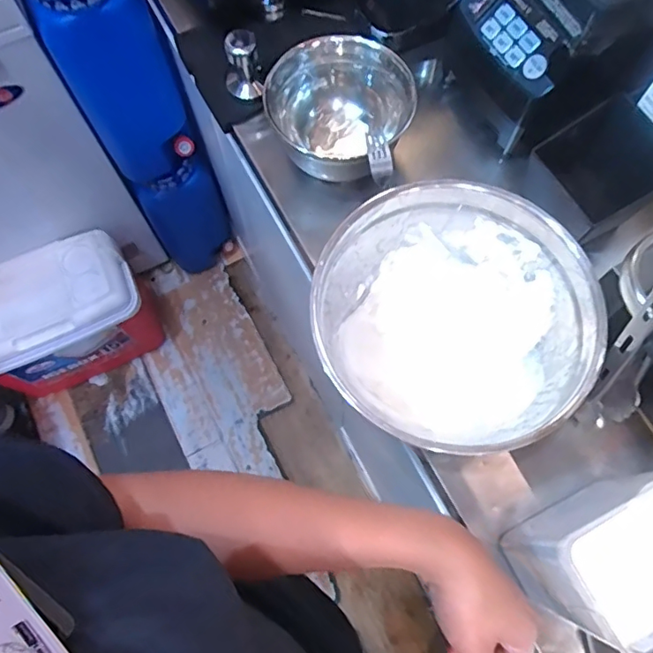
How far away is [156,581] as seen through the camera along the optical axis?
0.741 feet

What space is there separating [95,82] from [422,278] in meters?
0.715

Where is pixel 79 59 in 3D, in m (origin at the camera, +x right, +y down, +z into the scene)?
(-0.398, -0.431, 0.858)

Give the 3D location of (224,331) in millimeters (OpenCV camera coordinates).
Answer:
(-269, 13, 1401)

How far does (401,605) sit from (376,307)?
2.865 feet

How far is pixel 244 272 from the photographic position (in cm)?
146.4

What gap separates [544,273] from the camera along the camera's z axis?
0.524 m

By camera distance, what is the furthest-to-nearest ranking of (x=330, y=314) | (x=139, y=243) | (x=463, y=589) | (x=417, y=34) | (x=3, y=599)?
(x=139, y=243)
(x=417, y=34)
(x=330, y=314)
(x=463, y=589)
(x=3, y=599)

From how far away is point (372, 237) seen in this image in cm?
54.3

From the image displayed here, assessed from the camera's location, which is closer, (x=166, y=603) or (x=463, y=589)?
(x=166, y=603)

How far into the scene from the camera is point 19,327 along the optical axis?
109.2 cm

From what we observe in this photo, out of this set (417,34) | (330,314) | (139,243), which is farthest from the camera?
(139,243)

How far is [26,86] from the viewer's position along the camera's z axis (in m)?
0.857

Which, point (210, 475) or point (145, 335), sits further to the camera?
point (145, 335)

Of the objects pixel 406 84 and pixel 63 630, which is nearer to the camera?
pixel 63 630

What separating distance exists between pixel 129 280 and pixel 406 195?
31.69 inches

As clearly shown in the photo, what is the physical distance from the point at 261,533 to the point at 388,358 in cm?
26.9

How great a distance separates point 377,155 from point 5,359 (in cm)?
90.8

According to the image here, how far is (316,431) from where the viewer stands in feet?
4.560

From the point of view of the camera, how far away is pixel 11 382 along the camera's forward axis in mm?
1174

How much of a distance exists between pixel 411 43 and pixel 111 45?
49.0cm

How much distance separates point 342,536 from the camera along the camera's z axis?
34.4cm

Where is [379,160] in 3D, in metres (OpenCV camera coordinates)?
(0.057, -0.180, 0.576)
